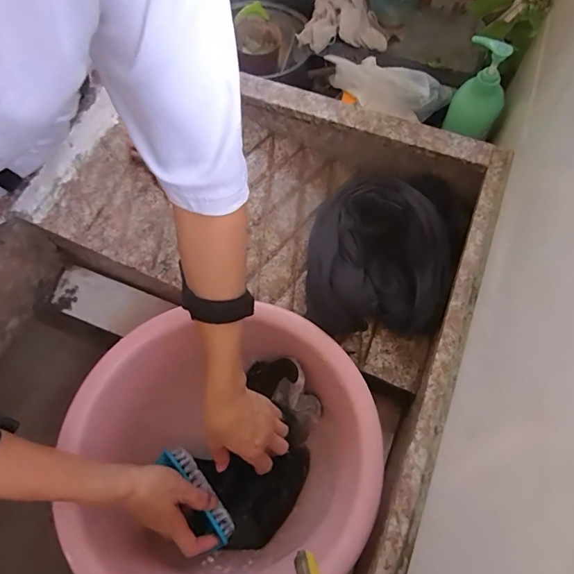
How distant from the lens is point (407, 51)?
719 mm

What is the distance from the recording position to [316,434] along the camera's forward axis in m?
0.55

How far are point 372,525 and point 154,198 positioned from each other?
19.08 inches

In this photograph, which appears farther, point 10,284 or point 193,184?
point 10,284

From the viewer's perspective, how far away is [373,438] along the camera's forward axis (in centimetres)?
47.3

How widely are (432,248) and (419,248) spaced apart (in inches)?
0.63

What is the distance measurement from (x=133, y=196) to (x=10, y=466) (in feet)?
1.13

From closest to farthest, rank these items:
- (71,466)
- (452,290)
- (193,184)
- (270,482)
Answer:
(193,184) → (71,466) → (452,290) → (270,482)

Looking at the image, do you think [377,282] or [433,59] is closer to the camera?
[377,282]

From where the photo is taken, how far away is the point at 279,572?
1.553 feet

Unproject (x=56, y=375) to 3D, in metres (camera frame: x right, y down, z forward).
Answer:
(-0.326, 0.127, 0.609)

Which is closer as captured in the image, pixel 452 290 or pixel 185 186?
pixel 185 186

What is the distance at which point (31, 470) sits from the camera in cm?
37.6

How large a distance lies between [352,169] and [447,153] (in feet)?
0.48

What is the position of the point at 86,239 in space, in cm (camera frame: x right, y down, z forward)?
(-25.3, -6.0, 54.4)

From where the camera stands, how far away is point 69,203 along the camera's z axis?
554 mm

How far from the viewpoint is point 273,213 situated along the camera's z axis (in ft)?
1.95

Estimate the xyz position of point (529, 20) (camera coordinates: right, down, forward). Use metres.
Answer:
(0.358, -0.393, 0.607)

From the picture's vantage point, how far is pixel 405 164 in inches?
23.07

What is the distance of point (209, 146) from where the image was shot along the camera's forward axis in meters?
0.32

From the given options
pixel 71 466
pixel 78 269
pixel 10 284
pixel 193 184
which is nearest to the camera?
pixel 193 184

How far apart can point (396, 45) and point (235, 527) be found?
784mm
